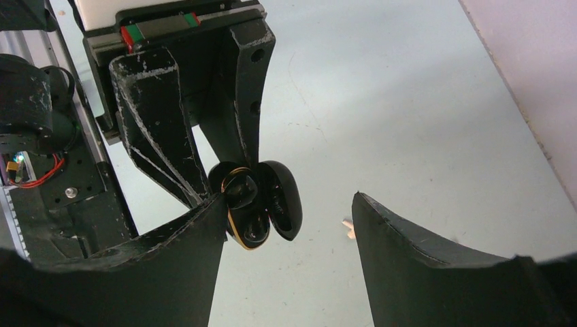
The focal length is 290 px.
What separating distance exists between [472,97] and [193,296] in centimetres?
61.8

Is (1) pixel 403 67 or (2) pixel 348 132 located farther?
(1) pixel 403 67

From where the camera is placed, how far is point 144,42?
11.1cm

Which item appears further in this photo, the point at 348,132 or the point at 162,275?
the point at 348,132

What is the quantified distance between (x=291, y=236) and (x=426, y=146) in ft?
1.383

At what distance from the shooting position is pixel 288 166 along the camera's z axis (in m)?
0.460

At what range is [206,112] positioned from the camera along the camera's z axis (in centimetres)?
18.7

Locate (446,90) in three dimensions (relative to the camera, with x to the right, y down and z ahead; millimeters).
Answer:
(292, -139, 545)

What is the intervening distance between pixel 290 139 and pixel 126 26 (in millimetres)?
364

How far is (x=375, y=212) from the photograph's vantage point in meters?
0.112

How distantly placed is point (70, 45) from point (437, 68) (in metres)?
0.621

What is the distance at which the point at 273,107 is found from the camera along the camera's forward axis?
1.557ft

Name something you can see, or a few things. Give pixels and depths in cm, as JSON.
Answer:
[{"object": "case", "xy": [250, 227], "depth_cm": 16.8}]

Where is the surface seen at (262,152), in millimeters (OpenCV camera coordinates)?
(-44, -19, 457)

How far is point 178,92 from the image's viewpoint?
12.2 centimetres

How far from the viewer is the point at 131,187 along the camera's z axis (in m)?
0.414

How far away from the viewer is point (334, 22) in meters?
0.528
